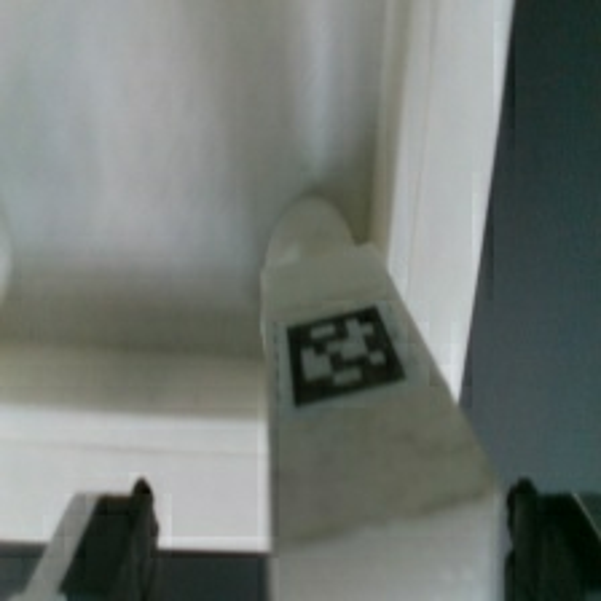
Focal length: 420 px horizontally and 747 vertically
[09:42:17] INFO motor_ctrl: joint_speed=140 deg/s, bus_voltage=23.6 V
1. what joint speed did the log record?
the log recorded a joint speed of 140 deg/s.
2. What distance separates the surface at 385,175 from the surface at 127,38? Answer in a sentence.
The distance of the surface at 385,175 from the surface at 127,38 is about 8.4 cm.
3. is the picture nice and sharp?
no, it's soft and a bit blurry
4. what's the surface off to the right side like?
it's a plain, dark grey surface.
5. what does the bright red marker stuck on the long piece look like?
the marker isn't red, it's a black and white square with a blocky pattern.
6. how far is it the leg at 355,376 to the surface at 283,403
Answer in a sentence.
The vector from the leg at 355,376 to the surface at 283,403 has a length of 1.4 cm.
7. i need the depth for the leg at 355,376
Answer in a sentence.
The estimated depth of the leg at 355,376 from the camera is 8.1 cm.
